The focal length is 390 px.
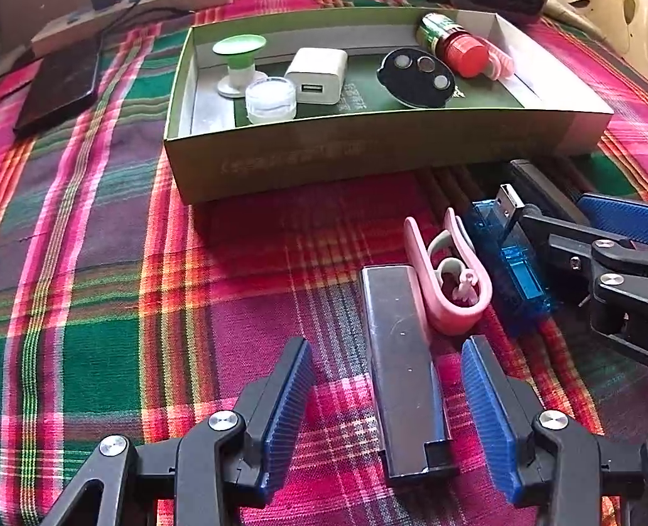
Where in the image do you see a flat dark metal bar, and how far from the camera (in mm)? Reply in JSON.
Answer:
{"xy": [403, 373], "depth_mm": 117}

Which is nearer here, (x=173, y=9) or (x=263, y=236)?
(x=263, y=236)

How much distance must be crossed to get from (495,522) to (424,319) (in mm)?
75

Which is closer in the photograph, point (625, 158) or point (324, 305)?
point (324, 305)

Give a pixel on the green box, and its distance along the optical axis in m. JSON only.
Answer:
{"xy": [385, 159], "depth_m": 0.171}

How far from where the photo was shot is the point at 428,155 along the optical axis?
17.4cm

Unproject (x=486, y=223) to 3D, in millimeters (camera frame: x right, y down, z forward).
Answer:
(62, -15, 139)

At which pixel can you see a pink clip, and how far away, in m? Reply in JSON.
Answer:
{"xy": [451, 280], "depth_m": 0.140}

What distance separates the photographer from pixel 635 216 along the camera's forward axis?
0.129m

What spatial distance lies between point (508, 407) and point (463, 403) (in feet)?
0.144

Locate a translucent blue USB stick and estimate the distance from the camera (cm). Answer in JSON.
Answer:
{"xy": [513, 258], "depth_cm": 12.9}

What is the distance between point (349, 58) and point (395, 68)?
58 millimetres

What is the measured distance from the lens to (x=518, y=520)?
0.305 ft

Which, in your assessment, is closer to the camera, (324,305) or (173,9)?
(324,305)

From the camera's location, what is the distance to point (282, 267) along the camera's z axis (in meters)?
0.151

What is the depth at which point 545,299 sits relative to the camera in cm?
11.9

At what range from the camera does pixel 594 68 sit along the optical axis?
0.290m

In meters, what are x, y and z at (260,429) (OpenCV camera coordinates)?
(-0.015, 0.036, 0.079)

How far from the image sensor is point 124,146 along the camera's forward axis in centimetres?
19.9

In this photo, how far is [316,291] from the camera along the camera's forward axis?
5.73 inches

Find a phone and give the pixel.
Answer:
(58, 86)

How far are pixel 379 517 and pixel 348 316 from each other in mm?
72
